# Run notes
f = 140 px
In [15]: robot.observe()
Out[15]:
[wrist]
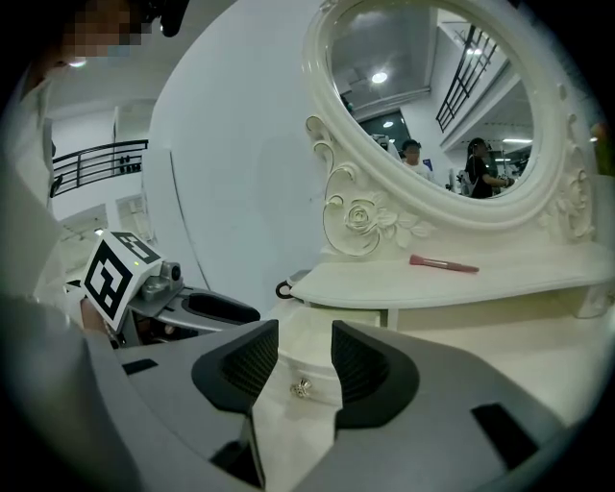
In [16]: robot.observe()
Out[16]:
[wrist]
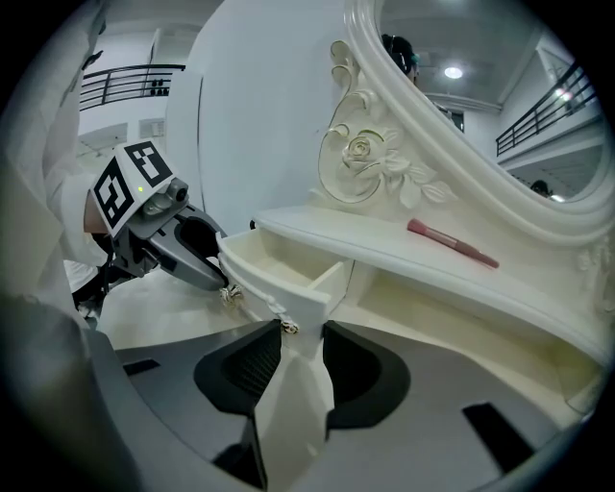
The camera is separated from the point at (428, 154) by 13.3 cm.
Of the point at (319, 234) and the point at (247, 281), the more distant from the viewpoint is the point at (319, 234).
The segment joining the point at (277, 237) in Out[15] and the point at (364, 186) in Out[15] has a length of 30.2 cm.
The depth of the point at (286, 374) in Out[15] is 15.5 cm.
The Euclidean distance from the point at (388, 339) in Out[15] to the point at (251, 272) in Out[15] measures 61.2 cm.
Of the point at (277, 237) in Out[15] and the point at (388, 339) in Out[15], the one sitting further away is the point at (277, 237) in Out[15].
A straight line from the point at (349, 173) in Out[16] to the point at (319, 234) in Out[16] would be 14.2 cm long.
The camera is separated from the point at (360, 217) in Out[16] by 22.1 cm.
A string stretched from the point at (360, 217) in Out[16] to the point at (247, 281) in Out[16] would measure 19.1 cm.
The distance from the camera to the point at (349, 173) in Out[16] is 21.2 cm.
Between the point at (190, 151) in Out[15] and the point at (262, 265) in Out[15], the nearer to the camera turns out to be the point at (262, 265) in Out[15].
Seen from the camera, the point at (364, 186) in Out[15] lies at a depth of 24.8 cm.
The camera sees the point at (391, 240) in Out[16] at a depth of 13.4 cm.
